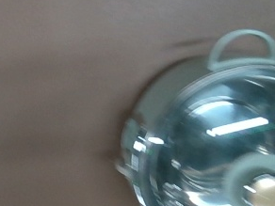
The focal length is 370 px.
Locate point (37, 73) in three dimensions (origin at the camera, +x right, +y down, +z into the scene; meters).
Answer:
(-0.141, -0.042, 0.509)

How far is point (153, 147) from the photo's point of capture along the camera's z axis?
423mm

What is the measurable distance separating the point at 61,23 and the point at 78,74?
74 millimetres

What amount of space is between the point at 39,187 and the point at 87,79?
0.18m

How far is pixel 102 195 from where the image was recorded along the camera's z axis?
1.824 feet

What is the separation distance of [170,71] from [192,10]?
0.09 m

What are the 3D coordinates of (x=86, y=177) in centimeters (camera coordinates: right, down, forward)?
(-7.8, 11.4, 54.7)

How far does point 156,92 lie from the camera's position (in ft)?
1.61

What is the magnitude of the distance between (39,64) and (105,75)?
95 mm

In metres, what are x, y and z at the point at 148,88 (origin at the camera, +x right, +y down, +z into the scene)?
(0.014, -0.020, 0.528)

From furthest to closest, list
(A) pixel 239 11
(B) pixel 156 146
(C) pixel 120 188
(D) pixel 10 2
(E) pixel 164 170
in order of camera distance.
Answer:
1. (C) pixel 120 188
2. (A) pixel 239 11
3. (D) pixel 10 2
4. (E) pixel 164 170
5. (B) pixel 156 146

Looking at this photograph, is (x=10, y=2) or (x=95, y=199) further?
(x=95, y=199)

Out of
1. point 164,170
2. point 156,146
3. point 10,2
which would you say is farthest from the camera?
point 10,2

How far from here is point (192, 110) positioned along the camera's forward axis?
501 millimetres

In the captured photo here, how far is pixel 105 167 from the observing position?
54.7cm

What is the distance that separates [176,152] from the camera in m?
0.49

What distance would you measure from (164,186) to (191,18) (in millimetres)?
231

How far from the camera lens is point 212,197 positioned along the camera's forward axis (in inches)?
20.12

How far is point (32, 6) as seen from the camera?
49.0 cm

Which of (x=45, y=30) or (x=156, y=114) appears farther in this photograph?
(x=45, y=30)

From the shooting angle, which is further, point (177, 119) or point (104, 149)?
point (104, 149)

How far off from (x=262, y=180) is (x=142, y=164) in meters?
0.13

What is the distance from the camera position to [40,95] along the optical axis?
51.5 cm
